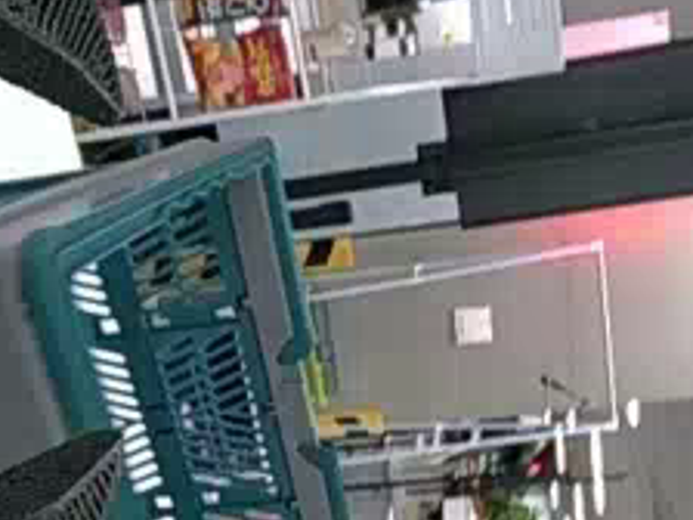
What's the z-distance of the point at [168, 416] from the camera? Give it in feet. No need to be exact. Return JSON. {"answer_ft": 2}
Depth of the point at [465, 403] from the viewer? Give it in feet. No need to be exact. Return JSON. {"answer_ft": 8}
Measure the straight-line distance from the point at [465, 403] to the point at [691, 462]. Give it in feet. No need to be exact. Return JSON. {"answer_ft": 10}
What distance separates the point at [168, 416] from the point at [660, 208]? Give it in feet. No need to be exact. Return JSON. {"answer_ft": 6}
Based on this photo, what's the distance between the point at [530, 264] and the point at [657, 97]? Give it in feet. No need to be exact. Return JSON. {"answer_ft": 3}
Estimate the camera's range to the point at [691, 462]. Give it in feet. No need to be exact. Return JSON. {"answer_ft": 15}
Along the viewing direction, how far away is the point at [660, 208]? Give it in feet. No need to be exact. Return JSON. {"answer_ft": 7}
